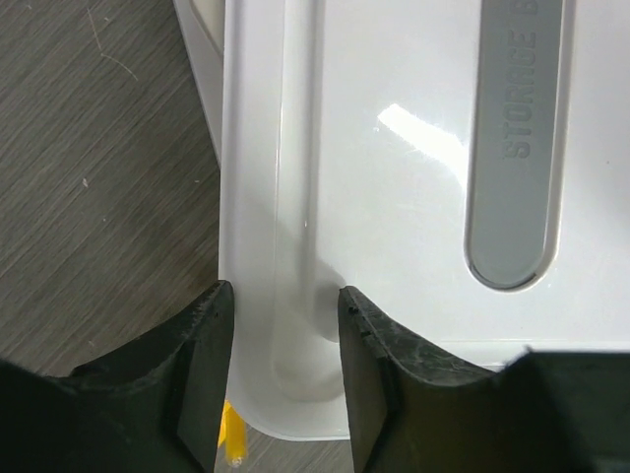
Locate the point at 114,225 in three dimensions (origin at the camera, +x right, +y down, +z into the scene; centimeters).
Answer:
(-13.9, -0.8, 28.8)

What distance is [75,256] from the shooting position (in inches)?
11.18

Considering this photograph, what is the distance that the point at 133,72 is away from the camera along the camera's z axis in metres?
0.283

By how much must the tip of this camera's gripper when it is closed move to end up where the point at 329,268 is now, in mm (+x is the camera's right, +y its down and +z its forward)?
(16, -7, 2)

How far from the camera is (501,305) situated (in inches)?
6.56

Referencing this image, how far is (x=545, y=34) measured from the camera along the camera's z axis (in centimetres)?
16.2

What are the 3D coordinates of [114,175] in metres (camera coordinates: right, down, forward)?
(-0.138, -0.042, 0.285)

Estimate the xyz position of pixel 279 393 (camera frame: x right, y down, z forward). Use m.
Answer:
(-0.013, 0.055, 0.148)

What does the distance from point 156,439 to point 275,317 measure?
3.39 inches

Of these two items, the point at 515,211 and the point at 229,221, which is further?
the point at 515,211

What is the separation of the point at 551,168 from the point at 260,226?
0.371ft

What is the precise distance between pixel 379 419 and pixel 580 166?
5.63 inches

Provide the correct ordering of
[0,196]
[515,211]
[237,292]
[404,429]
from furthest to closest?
[0,196] > [515,211] > [237,292] > [404,429]

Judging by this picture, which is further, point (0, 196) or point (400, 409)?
point (0, 196)

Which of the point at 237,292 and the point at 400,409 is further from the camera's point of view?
the point at 237,292

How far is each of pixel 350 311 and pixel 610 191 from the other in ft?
0.413

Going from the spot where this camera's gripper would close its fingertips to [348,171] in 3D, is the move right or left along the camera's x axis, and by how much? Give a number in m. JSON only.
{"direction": "right", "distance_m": 0.023}

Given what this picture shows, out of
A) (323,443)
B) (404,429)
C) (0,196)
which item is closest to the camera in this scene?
(404,429)

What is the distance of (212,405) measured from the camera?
0.331ft

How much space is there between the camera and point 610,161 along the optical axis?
0.560 ft

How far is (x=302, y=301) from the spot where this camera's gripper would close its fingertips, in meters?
0.008

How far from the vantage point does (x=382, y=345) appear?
0.090 metres

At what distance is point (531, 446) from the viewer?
36mm

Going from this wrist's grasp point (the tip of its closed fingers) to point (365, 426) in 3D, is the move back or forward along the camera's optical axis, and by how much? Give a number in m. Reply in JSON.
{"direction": "back", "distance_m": 0.059}

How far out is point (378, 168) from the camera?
0.502ft

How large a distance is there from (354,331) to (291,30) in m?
0.103

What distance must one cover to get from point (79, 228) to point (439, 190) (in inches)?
9.55
